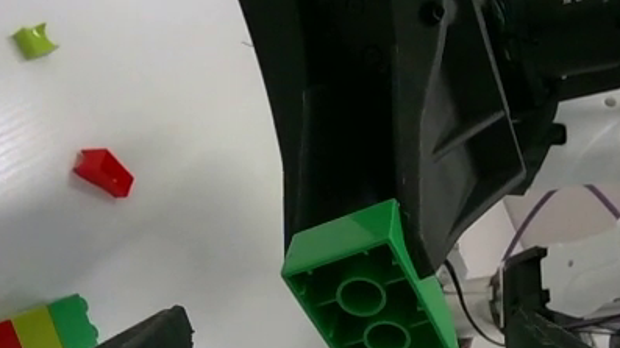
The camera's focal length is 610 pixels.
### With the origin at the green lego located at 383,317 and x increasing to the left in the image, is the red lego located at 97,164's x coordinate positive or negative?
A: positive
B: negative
A

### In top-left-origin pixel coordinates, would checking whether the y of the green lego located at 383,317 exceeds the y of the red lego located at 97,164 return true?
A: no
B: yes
B

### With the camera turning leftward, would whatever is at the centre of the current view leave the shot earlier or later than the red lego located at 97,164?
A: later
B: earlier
B

